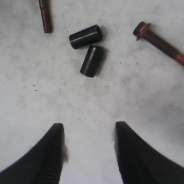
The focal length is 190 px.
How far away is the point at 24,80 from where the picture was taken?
10.19 inches

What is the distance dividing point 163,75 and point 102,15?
0.302 ft

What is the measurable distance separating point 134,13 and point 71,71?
0.319 feet

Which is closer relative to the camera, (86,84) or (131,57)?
(131,57)

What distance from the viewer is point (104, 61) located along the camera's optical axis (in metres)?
0.21

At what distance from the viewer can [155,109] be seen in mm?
206

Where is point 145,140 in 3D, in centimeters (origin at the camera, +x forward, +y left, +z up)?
(21.6, -6.0, -5.5)

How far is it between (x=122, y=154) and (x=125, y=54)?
12.9 cm

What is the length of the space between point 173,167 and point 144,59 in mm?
146

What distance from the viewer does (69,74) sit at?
0.767 feet

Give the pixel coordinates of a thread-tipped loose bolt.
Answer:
(166, 47)

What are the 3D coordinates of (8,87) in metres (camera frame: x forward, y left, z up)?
(0.271, 0.121, 0.007)

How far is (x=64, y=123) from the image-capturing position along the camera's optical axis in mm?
250

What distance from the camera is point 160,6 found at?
185mm

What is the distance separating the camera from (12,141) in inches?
11.30

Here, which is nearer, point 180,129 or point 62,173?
point 180,129

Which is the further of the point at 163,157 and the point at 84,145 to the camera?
the point at 84,145

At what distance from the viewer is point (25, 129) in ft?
0.90
